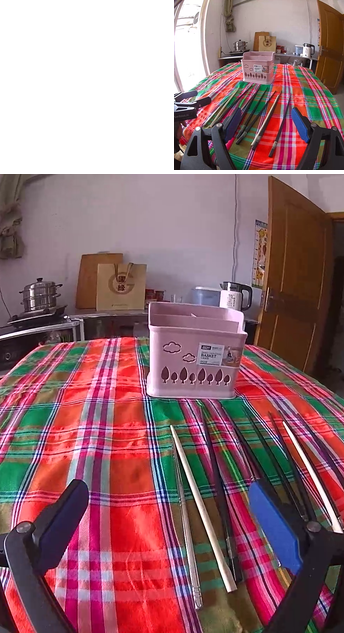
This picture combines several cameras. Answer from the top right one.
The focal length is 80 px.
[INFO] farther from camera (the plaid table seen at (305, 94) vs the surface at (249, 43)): The surface at (249, 43).
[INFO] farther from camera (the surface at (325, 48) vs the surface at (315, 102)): The surface at (325, 48).
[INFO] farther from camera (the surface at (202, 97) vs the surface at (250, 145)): The surface at (202, 97).
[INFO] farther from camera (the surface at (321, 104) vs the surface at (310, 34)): The surface at (310, 34).
